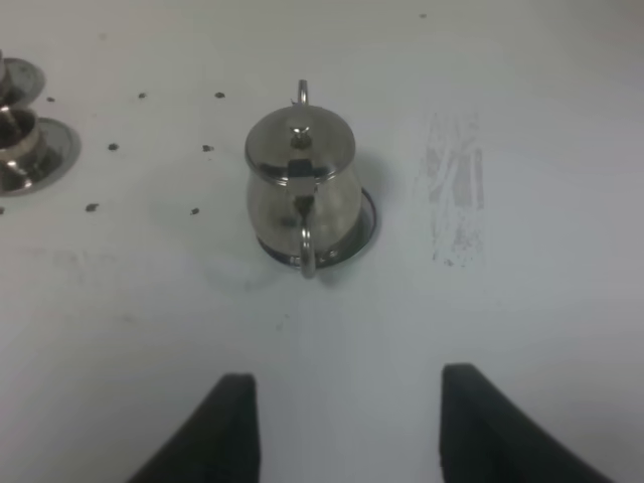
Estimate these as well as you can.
Q: Calculate the distance from pixel <564, 27> to pixel <78, 155>. (in cm)
A: approx. 47.9 cm
Q: Say which is more distant from the camera: pixel <332, 83> or pixel <509, 250>.
A: pixel <332, 83>
Q: Could you estimate how far pixel <264, 253> is from the camera in cm?
A: approx. 47.0 cm
Q: What's the depth of pixel <564, 27> in this frame in cm?
A: approx. 61.1 cm
Q: Estimate the distance between the camera and pixel <268, 406>. (in cm)
A: approx. 39.5 cm
Q: Camera distance of pixel <78, 155> in cm?
A: approx. 55.5 cm
Q: I want to know how far pixel <469, 147> is from the camera. (in cm)
A: approx. 51.9 cm
